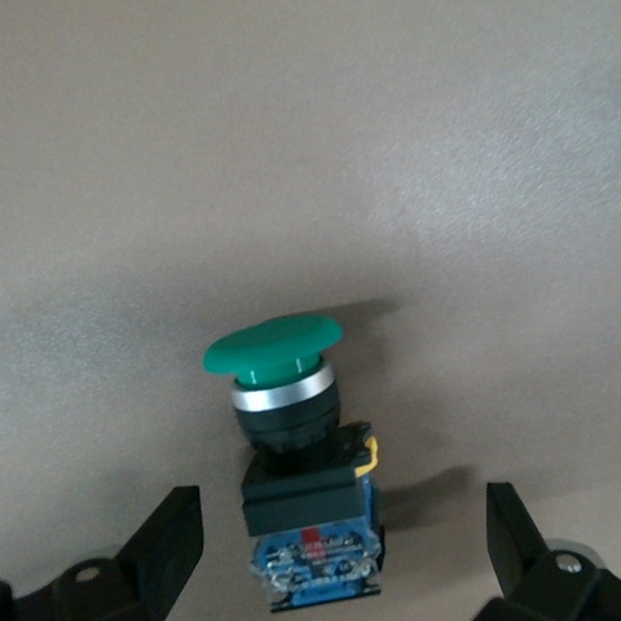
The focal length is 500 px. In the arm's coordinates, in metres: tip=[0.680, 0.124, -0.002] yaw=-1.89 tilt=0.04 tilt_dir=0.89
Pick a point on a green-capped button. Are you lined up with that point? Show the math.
Green-capped button: pixel (274, 352)
Spot straight below the gripper: (344, 494)
Error right in the picture ≈ -0.015 m
Error up in the picture ≈ 0.053 m
Picture right, in the arm's axes = (cos(yaw), sin(yaw)) = (cos(-1.89), sin(-1.89)) = (-0.314, -0.949)
Picture up, in the arm's axes = (-sin(yaw), cos(yaw)) = (0.949, -0.314)
Move = error right * picture right + error up * picture up = -0.015 * (-0.314, -0.949) + 0.053 * (0.949, -0.314) = (0.055, -0.002) m
Goal = tip + move = (0.680, 0.124) + (0.055, -0.002) = (0.735, 0.122) m
Length of the move = sqrt(0.055^2 + (-0.002)^2) = 0.055 m
Lined up (within 0.02 m)? 0.055 >= 0.02, so no
